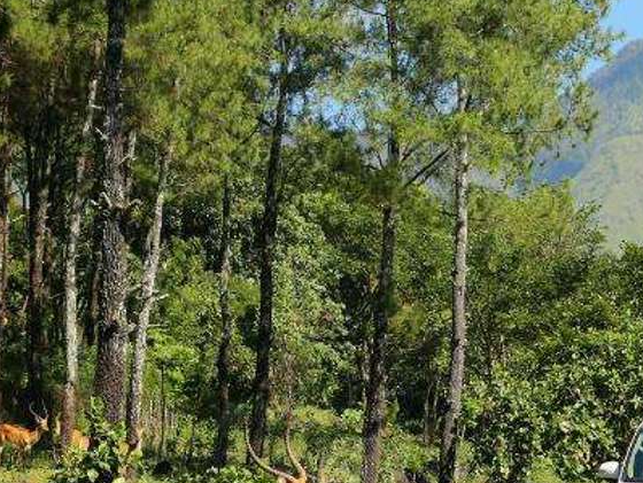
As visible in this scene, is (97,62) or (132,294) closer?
(97,62)

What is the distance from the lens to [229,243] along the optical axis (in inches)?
1944

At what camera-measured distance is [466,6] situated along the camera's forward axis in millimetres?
35670

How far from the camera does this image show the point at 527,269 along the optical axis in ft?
184

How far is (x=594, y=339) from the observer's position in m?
46.6

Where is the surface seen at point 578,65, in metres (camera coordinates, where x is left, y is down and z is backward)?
(-6.07, -4.16, -39.15)

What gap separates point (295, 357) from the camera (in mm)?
56365

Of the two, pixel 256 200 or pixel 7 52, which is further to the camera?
pixel 256 200

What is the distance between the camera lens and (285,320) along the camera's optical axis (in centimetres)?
5417

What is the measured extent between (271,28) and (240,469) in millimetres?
15086

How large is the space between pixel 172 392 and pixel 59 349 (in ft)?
36.6

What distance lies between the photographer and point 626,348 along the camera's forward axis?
45.2 m

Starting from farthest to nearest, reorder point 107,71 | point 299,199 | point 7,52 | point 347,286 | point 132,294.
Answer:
point 347,286
point 299,199
point 132,294
point 7,52
point 107,71

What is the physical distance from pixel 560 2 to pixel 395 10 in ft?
13.9

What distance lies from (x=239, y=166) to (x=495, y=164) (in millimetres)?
8336

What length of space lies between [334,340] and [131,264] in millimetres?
18693

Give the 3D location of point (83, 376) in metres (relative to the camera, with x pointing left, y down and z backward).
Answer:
(7.60, 4.33, -53.29)

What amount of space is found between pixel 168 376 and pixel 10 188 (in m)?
8.81

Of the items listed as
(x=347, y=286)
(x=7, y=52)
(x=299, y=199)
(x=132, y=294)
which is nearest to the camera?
(x=7, y=52)

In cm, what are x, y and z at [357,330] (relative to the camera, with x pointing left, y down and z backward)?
(-152, 376, -6970)

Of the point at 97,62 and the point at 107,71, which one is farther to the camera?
the point at 97,62

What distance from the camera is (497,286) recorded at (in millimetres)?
55368

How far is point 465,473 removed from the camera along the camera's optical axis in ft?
200
